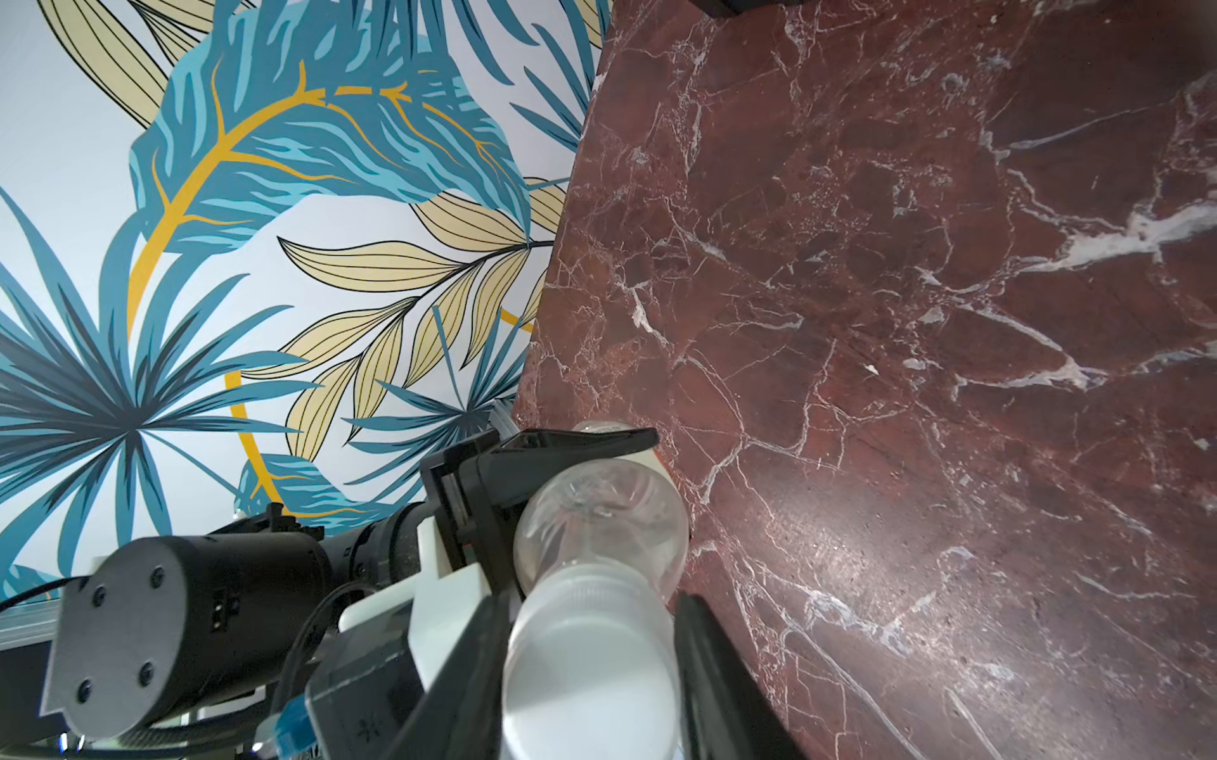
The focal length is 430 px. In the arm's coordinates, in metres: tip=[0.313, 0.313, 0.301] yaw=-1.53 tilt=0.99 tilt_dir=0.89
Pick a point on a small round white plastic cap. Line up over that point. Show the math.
Small round white plastic cap: at (589, 671)
Going straight down, the gripper lands at: (600, 617)
Offset right in the image ≈ 0.008 m, after correcting for the viewing angle (in raw pixels, the point is left of the landing spot)
Offset up in the image ≈ -0.004 m
Image right, in the arm's axes = (cos(yaw), sin(yaw)) = (cos(-1.53), sin(-1.53)) = (0.041, -0.999)
Image up, in the arm's axes = (-sin(yaw), cos(yaw)) = (0.999, 0.041)
Move = offset right × image right + offset up × image up = 0.008 × (0.041, -0.999) + (-0.004) × (0.999, 0.041) = (-0.004, -0.008) m
New position = tip + move = (0.313, 0.313) + (-0.004, -0.008) = (0.309, 0.305) m
Length of the move = √((-0.004)² + (-0.008)²) = 0.009 m
Lined up already (within 0.02 m)? 0.009 < 0.02, so yes
